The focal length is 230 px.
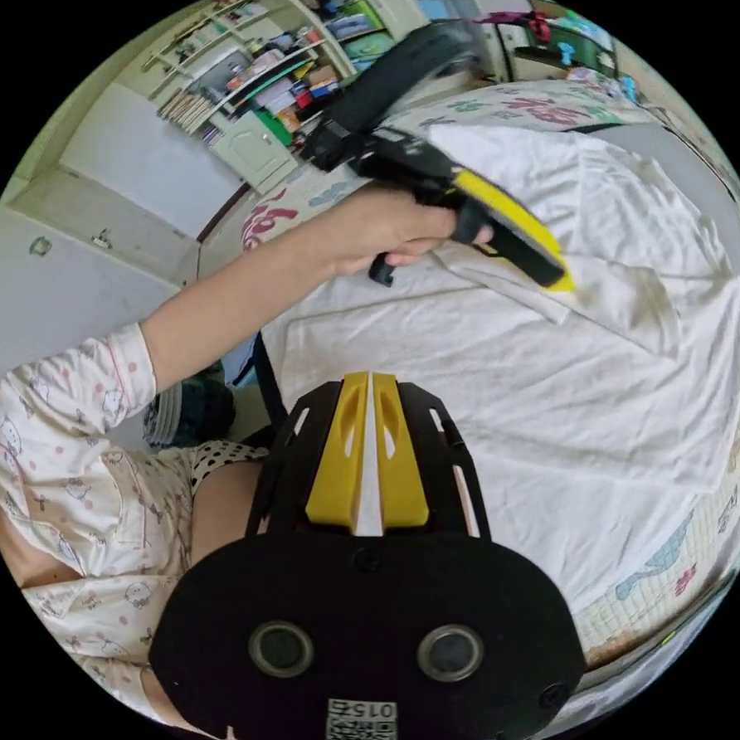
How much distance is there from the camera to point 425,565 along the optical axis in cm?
4.1

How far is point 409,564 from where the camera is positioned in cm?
4.2

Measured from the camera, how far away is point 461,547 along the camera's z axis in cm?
4.4

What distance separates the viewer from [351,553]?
44 mm

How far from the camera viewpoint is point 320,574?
0.04 metres

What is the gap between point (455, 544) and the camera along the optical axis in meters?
0.04

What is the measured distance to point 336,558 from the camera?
4.3 cm

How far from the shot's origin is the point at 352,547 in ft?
0.15

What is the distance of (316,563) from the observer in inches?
1.64
